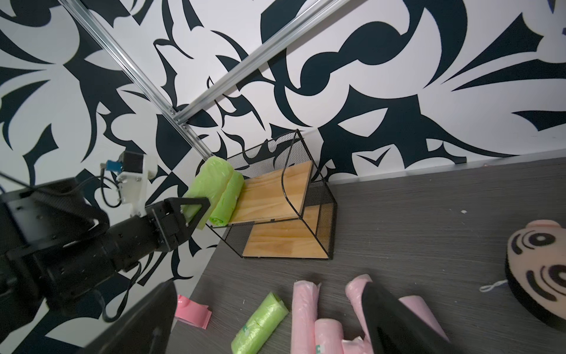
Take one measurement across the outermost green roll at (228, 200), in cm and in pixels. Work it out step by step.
Physical span ≈ 14.7 cm
Edge pixels: (215, 225), (242, 175)
Apparent span = √((242 - 215)² + (225 - 175)²) = 57 px
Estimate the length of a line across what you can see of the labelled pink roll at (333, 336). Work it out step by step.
Physical span ≈ 4.7 cm
Edge pixels: (315, 336), (343, 336)
Apparent span = 343 - 315 = 28 px
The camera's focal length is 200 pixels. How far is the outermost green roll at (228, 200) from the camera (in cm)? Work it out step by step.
Depth = focal length · physical span / apparent span = 200 · 14.7 / 57 = 51.6 cm
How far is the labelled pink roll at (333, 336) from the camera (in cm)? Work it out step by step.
Depth = focal length · physical span / apparent span = 200 · 4.7 / 28 = 33.6 cm
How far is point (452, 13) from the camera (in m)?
0.322
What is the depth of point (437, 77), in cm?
38.2
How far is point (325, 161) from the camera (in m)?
0.631
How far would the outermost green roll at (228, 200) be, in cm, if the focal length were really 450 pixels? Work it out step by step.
Depth = focal length · physical span / apparent span = 450 · 14.7 / 57 = 116.1 cm
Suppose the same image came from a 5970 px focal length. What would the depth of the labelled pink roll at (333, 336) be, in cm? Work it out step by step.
Depth = focal length · physical span / apparent span = 5970 · 4.7 / 28 = 1002.1 cm
